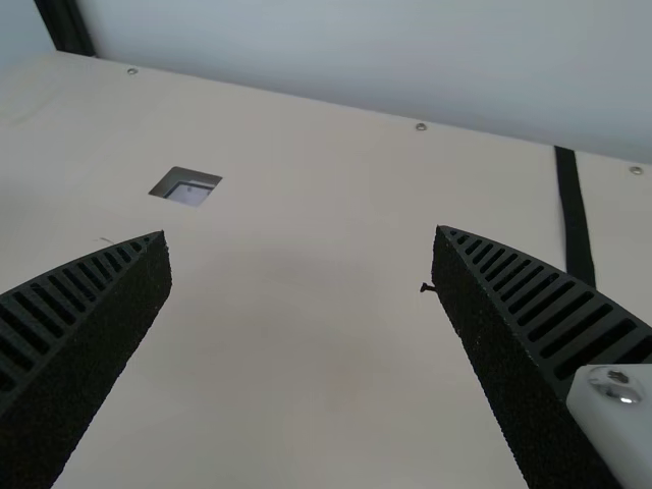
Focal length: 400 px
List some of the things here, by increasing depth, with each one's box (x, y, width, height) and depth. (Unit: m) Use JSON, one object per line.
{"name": "black strap", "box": [555, 147, 41, 140], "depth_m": 0.373}
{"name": "black strap", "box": [35, 0, 61, 56], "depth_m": 0.626}

